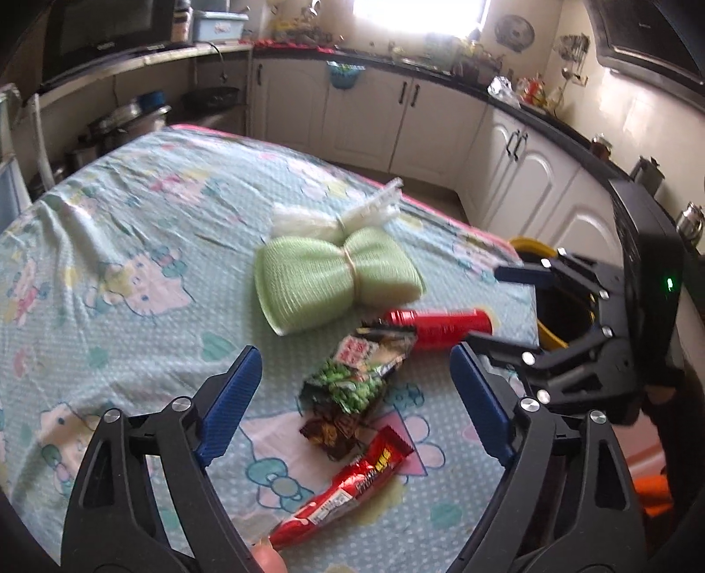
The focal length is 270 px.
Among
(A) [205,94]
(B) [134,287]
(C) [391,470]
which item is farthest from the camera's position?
(A) [205,94]

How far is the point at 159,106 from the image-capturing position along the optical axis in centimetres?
63.8

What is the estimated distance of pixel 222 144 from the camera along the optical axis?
39.4cm

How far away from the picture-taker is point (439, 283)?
0.866 ft

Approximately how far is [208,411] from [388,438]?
0.12 meters

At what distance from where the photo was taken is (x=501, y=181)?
0.97 meters

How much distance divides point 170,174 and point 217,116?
3.183 ft

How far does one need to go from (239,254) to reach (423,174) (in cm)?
144.4

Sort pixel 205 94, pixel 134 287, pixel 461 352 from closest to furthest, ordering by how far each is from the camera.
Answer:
pixel 461 352 < pixel 134 287 < pixel 205 94

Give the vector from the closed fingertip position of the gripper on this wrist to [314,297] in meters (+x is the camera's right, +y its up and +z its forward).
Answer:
(-0.026, 0.023, 0.056)

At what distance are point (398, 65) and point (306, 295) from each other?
4.472 feet

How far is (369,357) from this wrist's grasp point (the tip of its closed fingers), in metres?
0.04

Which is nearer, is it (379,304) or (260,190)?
(379,304)

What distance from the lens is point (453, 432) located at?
163 mm

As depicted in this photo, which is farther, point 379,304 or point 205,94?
point 205,94

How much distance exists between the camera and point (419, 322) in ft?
0.62

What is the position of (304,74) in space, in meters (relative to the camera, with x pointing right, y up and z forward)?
(-0.241, 1.040, 1.070)

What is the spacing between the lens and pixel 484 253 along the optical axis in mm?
310

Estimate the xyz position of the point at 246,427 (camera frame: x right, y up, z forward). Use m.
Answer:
(-0.066, -0.092, 0.143)

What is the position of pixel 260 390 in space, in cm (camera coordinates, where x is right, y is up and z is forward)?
(-6.1, -7.3, 16.2)

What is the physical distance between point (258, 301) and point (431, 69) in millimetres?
1558

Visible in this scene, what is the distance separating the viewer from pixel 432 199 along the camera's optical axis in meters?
1.52

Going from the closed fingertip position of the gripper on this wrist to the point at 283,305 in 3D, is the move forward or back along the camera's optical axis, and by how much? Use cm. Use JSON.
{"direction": "forward", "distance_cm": 5.2}

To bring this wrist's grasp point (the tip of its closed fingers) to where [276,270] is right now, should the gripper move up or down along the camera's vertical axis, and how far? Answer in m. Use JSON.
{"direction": "up", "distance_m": 0.042}

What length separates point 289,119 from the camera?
4.162ft

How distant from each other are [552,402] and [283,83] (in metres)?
1.55

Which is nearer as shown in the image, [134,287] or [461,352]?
[461,352]
